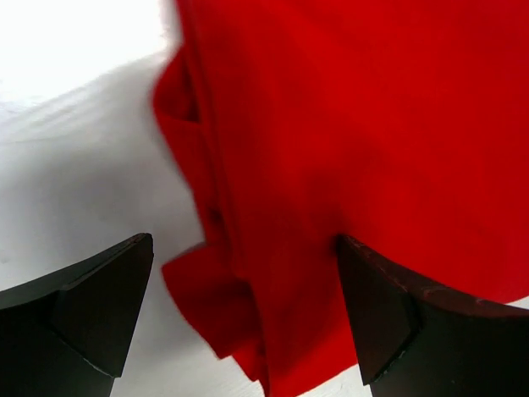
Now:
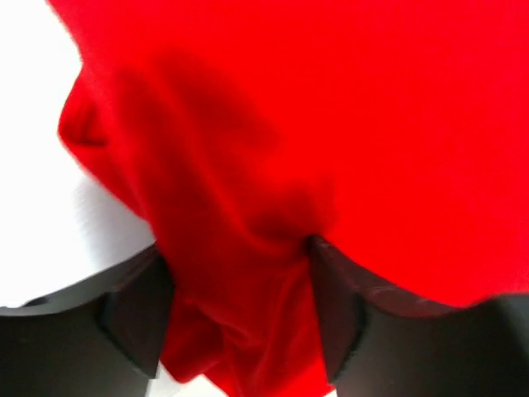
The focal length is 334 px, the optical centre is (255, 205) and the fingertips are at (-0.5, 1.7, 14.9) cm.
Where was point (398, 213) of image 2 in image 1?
[412, 219]
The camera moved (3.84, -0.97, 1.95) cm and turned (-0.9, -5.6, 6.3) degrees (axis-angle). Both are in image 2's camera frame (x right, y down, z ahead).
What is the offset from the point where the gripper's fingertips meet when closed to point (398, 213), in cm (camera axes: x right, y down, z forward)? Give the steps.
In image 1: (412, 219)
Lens distortion: small
With the camera's turn undone = (412, 219) rotated by (0.9, 5.6, -6.3) degrees = (454, 194)
Disparity in x = 454 - 398 = 56 px
Pixels from centre = 454 - 255 = 199 px
Depth = (focal length * move right - pixels from centre * move ahead) / disparity = (334 * 3.84 - 199 * 1.95) / 56 = (1282.56 - 388.05) / 56 = 894.51 / 56 = 16.0 cm
Right of the camera = (x - centre x) * depth / focal length = (398 - 255) * 16.0 / 334 = 6.9 cm
Down from the camera = (y - centre y) * depth / focal length = (213 - 205) * 16.0 / 334 = 0.4 cm
From the fingertips = (right, down, depth) - fingertips = (6.9, 0.4, 16.0) - (-0.5, 1.7, 14.9) = (7.4, -1.3, 1.1) cm
Between the fingers? no
